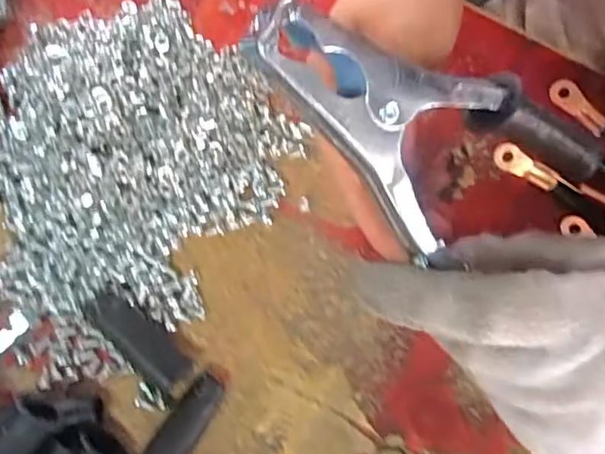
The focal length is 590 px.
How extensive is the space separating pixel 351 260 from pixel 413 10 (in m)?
0.154

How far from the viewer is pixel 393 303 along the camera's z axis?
0.202 metres

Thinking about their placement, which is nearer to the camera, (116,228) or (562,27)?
(116,228)

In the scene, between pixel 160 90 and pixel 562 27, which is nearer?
pixel 160 90

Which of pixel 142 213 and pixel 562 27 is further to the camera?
pixel 562 27

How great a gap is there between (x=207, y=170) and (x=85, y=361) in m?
0.120

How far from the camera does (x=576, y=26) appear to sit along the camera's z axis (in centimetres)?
37.6

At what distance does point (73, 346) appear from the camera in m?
0.319

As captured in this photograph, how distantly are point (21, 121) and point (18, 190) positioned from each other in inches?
1.61

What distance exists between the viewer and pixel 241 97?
34.0 cm

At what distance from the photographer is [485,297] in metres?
0.188

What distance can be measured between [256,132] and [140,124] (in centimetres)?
6.4

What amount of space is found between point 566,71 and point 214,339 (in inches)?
9.90

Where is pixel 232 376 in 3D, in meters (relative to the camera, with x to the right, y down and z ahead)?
(-0.037, 0.079, 0.319)

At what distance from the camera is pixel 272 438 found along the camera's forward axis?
31.3 cm

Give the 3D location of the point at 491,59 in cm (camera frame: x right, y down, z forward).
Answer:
(11.2, -10.0, 34.8)

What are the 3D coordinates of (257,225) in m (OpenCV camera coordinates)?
(-0.025, -0.001, 0.328)

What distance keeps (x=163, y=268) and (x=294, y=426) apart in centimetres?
10.8

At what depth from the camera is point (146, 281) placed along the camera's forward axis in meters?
0.320

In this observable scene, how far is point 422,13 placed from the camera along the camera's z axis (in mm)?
215

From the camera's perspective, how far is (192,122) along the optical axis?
334 mm
